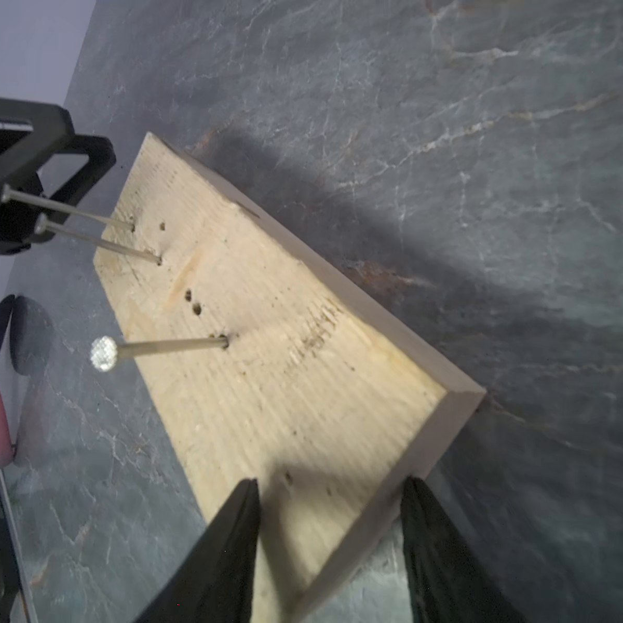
Q1. how far left-right is the thin nail at pixel (11, 195) relative to the hand
A1. To be in line with the thin nail at pixel (11, 195), the fingertips should slide 14.6 cm left.

Q2. Does the TCP fall short of the thin nail at pixel (11, 195) after 20 cm along its heading? Answer yes or no.
A2. No

Q3. What's the z-distance of the pale tan board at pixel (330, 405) from the camera?
A3. From where the picture was taken, the pale tan board is about 8.9 cm away.

Q4. So if I just push forward from here, do I pass within 1 cm of the pale tan board? Answer yes or no.
A4. No

